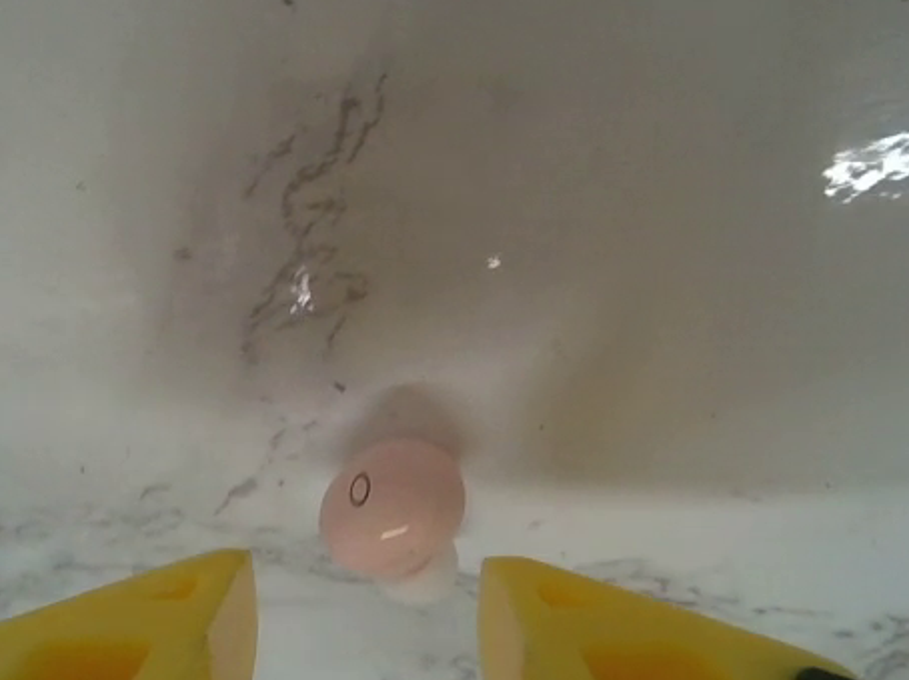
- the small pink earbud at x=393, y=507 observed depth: 0.094 m
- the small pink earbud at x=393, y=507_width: 0.018 m
